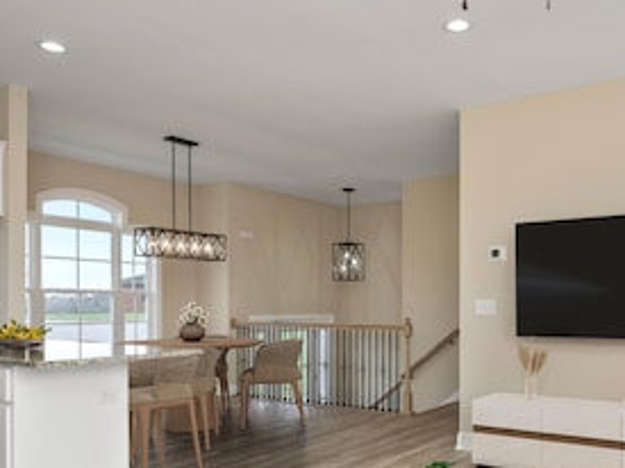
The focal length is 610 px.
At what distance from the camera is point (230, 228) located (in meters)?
8.34

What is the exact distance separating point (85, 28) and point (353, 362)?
5214 millimetres

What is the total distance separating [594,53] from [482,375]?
2508 millimetres

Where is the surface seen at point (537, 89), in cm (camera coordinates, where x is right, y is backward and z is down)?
(171, -451, -107)

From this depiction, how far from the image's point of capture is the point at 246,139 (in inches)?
250

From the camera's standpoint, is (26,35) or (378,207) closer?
(26,35)

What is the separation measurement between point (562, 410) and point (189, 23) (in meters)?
3.33

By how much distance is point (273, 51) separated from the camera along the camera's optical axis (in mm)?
4161

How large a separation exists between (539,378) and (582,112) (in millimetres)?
2010

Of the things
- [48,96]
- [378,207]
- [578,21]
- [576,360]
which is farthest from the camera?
[378,207]

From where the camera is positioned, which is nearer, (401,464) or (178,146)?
(401,464)

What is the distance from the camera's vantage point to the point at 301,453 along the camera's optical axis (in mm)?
4831

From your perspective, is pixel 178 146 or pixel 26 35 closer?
pixel 26 35

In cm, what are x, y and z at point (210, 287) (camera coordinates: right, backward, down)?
(-129, -843, 76)

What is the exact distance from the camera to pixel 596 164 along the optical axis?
13.9 ft

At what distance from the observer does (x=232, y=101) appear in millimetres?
5197

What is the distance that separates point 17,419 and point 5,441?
0.13 meters

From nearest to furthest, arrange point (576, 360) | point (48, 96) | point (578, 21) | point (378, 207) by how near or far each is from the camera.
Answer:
point (578, 21) < point (576, 360) < point (48, 96) < point (378, 207)

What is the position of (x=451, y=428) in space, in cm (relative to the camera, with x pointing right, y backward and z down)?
(138, -566, 193)

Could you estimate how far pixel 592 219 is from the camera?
163 inches

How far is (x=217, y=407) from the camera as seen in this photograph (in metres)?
6.04

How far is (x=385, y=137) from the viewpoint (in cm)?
601

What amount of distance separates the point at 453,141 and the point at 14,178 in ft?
12.2
